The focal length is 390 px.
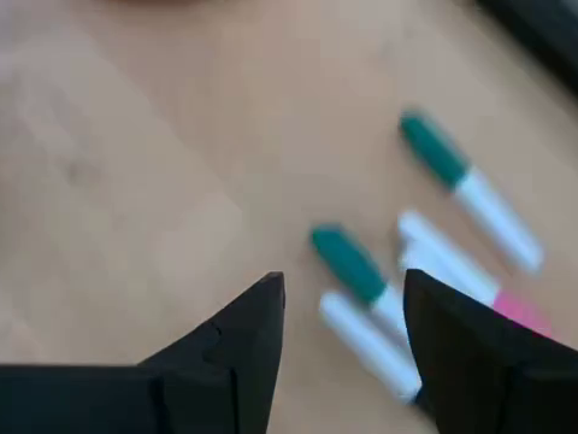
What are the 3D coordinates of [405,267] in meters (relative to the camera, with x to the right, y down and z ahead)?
(0.053, 0.023, 0.176)

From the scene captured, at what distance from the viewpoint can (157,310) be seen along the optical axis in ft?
0.548

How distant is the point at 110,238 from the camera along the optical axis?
0.172 m

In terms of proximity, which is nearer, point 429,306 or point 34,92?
point 429,306

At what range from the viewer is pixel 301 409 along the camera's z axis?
0.535 ft

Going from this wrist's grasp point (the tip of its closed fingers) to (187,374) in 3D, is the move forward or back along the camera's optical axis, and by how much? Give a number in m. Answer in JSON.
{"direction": "back", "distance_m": 0.066}

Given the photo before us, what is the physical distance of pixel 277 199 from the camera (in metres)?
0.181

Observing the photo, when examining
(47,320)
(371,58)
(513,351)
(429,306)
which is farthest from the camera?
(371,58)

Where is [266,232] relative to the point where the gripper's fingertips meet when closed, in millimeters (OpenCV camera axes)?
(-24, -12, 69)

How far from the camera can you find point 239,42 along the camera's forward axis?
195mm

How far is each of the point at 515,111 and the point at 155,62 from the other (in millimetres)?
185

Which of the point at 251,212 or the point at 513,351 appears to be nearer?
the point at 513,351

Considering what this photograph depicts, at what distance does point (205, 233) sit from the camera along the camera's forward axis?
0.175 metres

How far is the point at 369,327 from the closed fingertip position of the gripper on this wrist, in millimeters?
67

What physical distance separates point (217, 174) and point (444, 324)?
12.8cm

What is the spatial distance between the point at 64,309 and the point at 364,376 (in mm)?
129

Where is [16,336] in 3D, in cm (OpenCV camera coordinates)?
(-10.9, 4.8, 15.9)

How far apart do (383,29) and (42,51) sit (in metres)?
0.169

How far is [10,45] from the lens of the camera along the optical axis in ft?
0.608

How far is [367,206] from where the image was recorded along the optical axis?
18.4cm

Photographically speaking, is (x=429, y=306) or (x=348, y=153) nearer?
(x=429, y=306)

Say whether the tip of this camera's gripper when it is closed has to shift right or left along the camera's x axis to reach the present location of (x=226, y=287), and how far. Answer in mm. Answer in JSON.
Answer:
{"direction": "left", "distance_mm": 41}

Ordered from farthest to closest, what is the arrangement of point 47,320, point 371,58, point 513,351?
1. point 371,58
2. point 47,320
3. point 513,351

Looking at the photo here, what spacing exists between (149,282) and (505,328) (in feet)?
0.461

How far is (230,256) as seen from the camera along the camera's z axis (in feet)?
0.571

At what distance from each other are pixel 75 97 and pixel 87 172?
0.124 ft

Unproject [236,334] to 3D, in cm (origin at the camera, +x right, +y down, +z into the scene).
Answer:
(-0.9, 2.1, 6.9)
